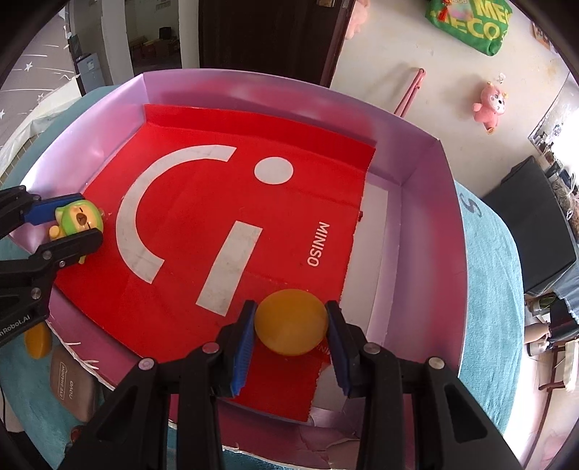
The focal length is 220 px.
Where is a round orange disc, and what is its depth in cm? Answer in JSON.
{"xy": [290, 324], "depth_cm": 10.7}
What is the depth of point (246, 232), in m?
0.150
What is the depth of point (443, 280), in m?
0.096
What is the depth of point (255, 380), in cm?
10.9
